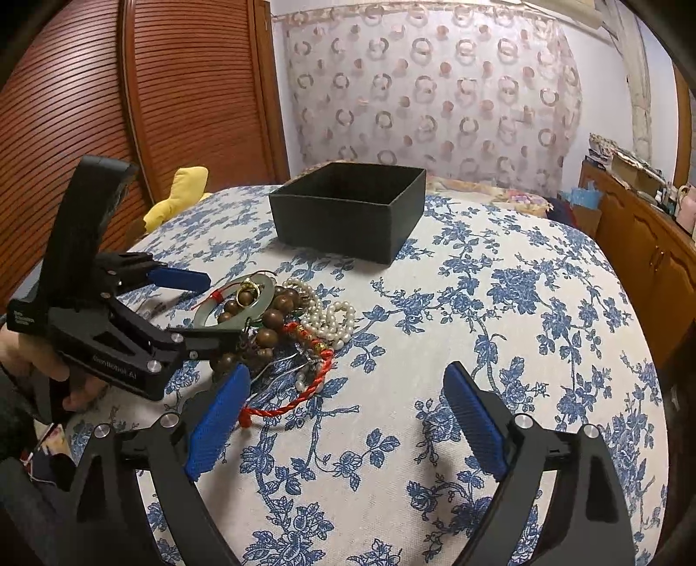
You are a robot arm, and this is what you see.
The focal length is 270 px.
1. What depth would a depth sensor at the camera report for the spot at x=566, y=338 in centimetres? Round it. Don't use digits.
fifteen centimetres
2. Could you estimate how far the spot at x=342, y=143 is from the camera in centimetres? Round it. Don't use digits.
one hundred ninety-seven centimetres
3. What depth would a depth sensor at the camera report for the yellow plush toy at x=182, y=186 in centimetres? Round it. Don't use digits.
fifty-eight centimetres
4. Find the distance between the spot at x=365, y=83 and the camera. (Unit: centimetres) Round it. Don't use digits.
one hundred fifty-seven centimetres
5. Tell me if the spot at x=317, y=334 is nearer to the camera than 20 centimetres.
yes
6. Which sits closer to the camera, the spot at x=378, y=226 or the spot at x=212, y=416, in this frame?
the spot at x=212, y=416
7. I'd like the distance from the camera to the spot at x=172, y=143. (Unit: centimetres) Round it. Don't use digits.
seventy-one centimetres
